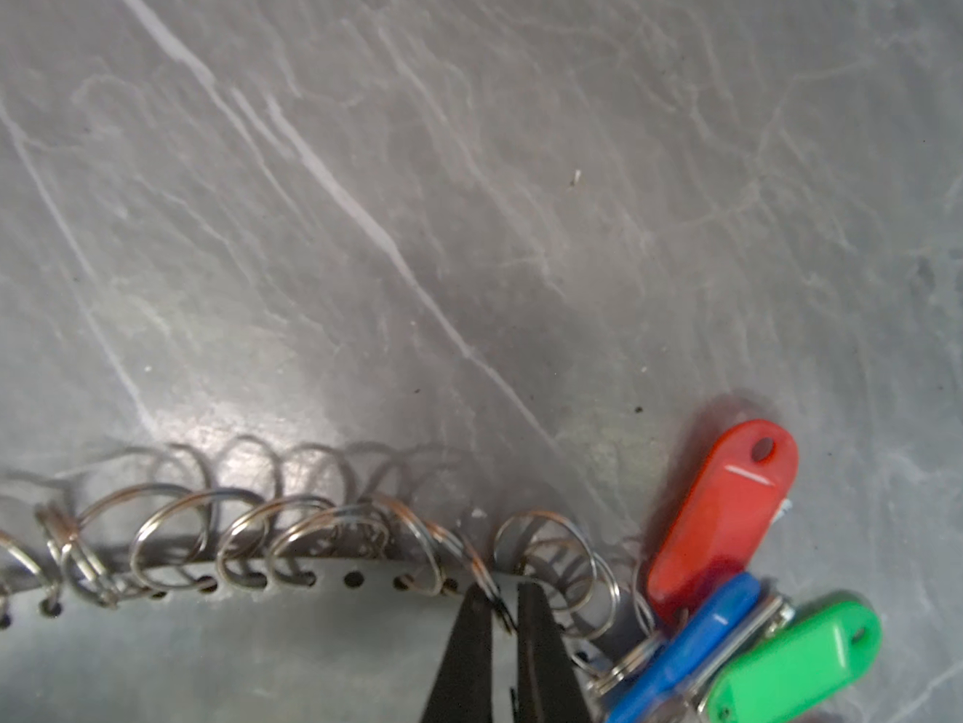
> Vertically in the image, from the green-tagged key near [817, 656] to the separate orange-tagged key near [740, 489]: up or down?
up
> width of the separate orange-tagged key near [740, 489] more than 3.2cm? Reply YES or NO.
NO
